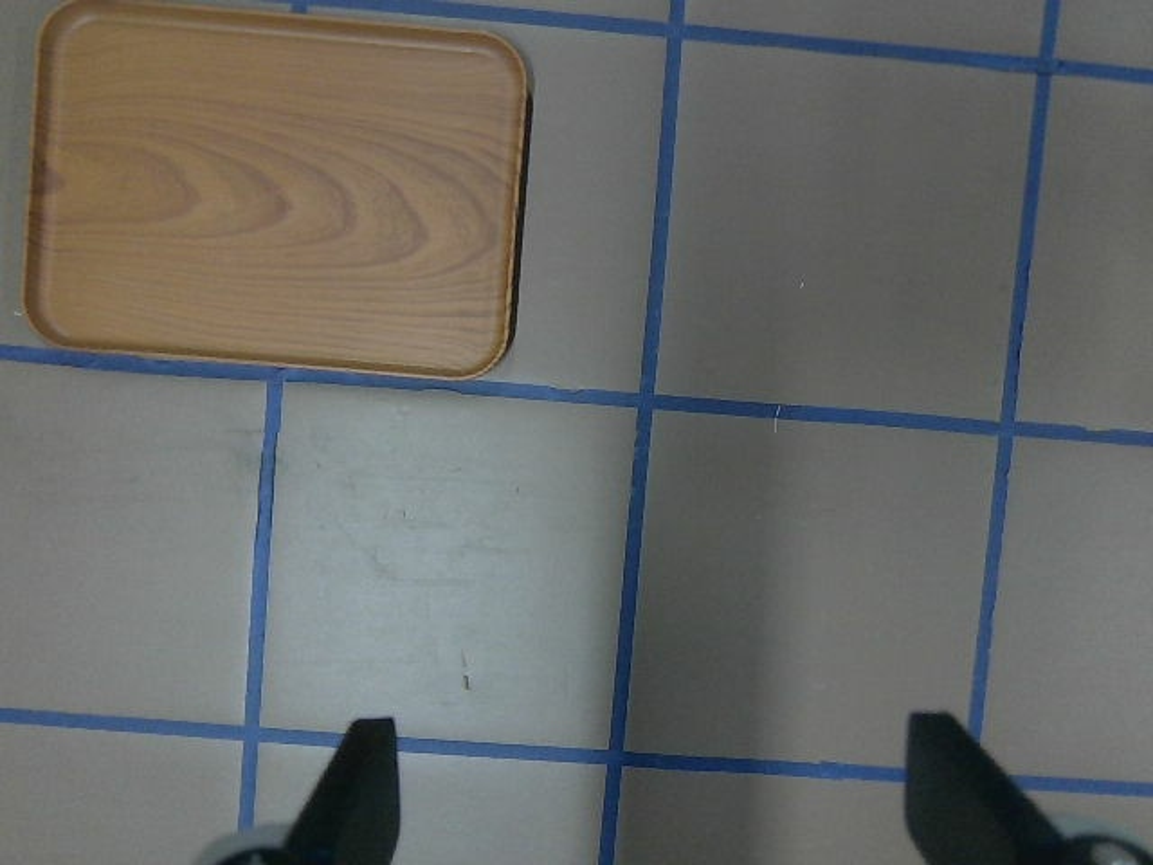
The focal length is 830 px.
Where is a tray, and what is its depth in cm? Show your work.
Pixel: (265, 188)
Opposite edges: (33, 169), (517, 206)
Apparent size = √((517 − 33)² + (206 − 169)²) = 485 px
Actual size ≈ 30.9 cm
Depth = focal length × actual size ÷ apparent size = 830 × 30.9 ÷ 485 = 52.9 cm
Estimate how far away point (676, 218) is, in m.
0.542
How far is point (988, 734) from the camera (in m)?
0.562
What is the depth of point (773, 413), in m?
0.549
